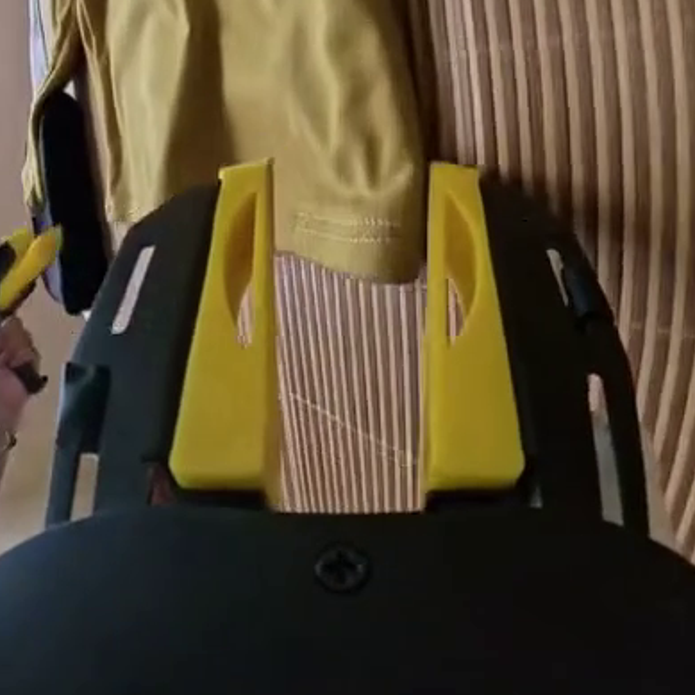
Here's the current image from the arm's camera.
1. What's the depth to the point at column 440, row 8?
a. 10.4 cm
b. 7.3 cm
a
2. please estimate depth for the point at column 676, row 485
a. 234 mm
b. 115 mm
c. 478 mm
b
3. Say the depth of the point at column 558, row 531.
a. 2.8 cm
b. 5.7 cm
b
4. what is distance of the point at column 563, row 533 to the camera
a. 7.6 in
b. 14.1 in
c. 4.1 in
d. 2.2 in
d
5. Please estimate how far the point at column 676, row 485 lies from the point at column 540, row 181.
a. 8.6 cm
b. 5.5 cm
a
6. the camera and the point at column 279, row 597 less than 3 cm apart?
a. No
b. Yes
a
